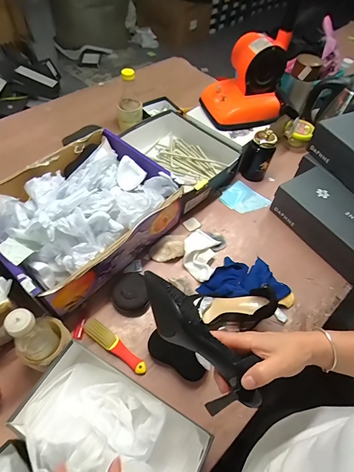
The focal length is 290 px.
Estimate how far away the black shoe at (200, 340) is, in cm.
38.1
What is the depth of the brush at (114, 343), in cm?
60.4
